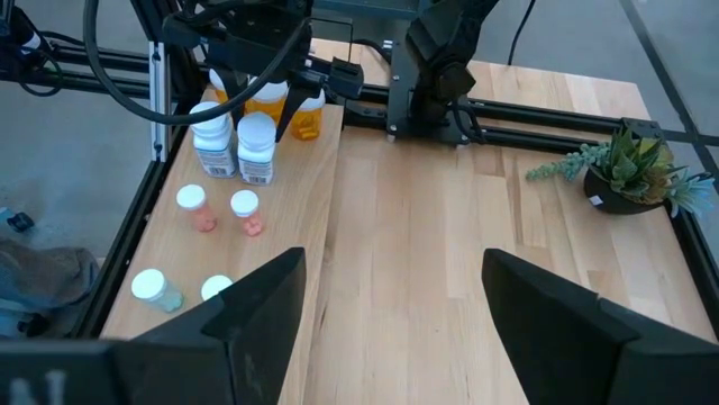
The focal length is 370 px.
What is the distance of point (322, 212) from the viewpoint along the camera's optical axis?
42.9 cm

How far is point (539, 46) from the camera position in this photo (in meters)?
2.13

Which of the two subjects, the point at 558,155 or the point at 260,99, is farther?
the point at 558,155

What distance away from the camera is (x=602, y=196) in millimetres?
490

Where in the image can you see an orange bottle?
(309, 113)

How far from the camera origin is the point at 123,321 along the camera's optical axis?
34.9 centimetres

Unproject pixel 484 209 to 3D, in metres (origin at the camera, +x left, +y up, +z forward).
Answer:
(-0.175, -0.015, 0.504)

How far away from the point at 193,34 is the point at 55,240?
133.2cm

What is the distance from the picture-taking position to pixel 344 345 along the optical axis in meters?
0.40

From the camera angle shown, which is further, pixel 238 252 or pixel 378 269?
pixel 378 269

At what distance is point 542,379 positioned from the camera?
0.249 ft

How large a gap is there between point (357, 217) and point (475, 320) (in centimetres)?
19.0

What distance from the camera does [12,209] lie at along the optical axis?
1.27 meters

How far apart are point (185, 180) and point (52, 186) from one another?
1302 millimetres

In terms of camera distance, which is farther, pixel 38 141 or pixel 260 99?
pixel 38 141

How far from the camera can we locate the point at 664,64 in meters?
2.18

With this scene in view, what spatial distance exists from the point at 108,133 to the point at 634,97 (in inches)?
68.53

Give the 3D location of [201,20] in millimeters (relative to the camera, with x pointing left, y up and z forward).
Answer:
(133, 151, 305)
